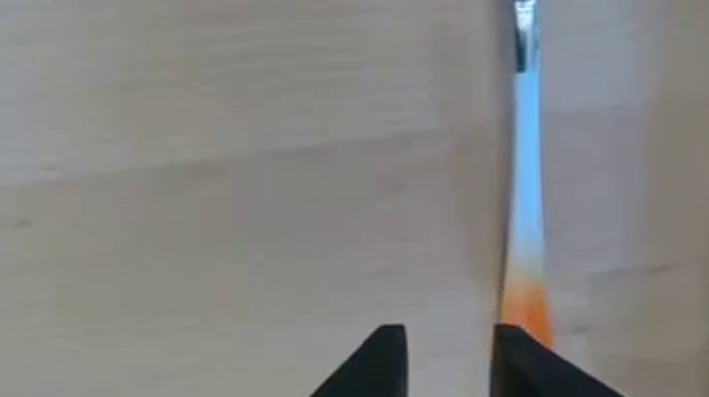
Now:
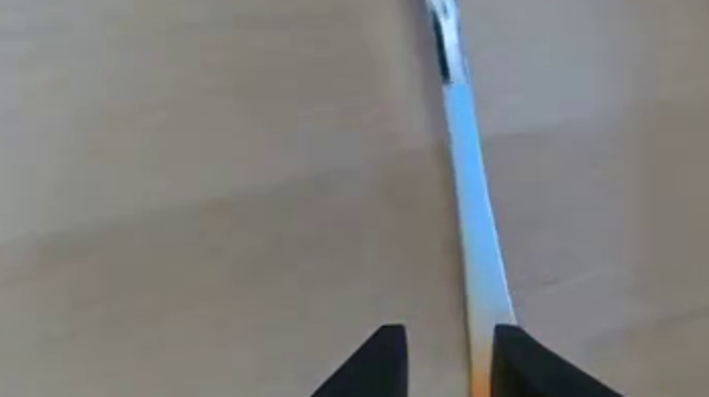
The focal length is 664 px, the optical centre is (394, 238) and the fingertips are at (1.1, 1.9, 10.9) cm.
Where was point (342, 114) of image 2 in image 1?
[432, 88]
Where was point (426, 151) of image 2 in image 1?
[492, 124]
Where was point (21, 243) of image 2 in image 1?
[151, 169]
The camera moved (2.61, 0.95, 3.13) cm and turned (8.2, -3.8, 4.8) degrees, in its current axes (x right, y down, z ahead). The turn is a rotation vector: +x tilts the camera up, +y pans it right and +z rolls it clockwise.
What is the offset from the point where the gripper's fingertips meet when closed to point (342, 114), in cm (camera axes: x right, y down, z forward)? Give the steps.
Same point in image 1: (432, 88)
Lens distortion: small
With the camera's turn undone = (432, 88) rotated by (-8.2, 3.8, -4.8) degrees = (467, 180)
Disparity in x = 467 − 342 = 125 px
Pixels from centre = 467 − 394 = 73 px
Depth = (focal length × move right − pixels from centre × move ahead) ÷ disparity = (664 × 2.61 − 73 × 3.13) ÷ 125 = (1733.04 − 228.49) ÷ 125 = 1504.55 ÷ 125 = 12.0 cm
Right of the camera = (x − centre x) × depth ÷ focal length = (342 − 394) × 12.0 ÷ 664 = -0.9 cm
Down from the camera = (y − centre y) × depth ÷ focal length = (114 − 238) × 12.0 ÷ 664 = -2.2 cm
Offset = (right, down, depth) − fingertips = (-0.9, -2.2, 12.0) − (1.1, 1.9, 10.9) = (-2.0, -4.1, 1.1) cm
Between the fingers? no
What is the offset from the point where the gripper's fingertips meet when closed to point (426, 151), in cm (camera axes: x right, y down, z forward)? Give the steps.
Same point in image 1: (492, 124)
Lens distortion: small
With the camera's turn undone = (492, 124) rotated by (-8.2, 3.8, -4.8) degrees = (530, 210)
Disparity in x = 530 − 426 = 104 px
Pixels from centre = 530 − 394 = 136 px
Depth = (focal length × move right − pixels from centre × move ahead) ÷ disparity = (664 × 2.61 − 136 × 3.13) ÷ 104 = (1733.04 − 425.68) ÷ 104 = 1307.36 ÷ 104 = 12.6 cm
Right of the camera = (x − centre x) × depth ÷ focal length = (426 − 394) × 12.6 ÷ 664 = 0.6 cm
Down from the camera = (y − centre y) × depth ÷ focal length = (151 − 238) × 12.6 ÷ 664 = -1.7 cm
Offset = (right, down, depth) − fingertips = (0.6, -1.7, 12.6) − (1.1, 1.9, 10.9) = (-0.5, -3.6, 1.7) cm
Between the fingers? no
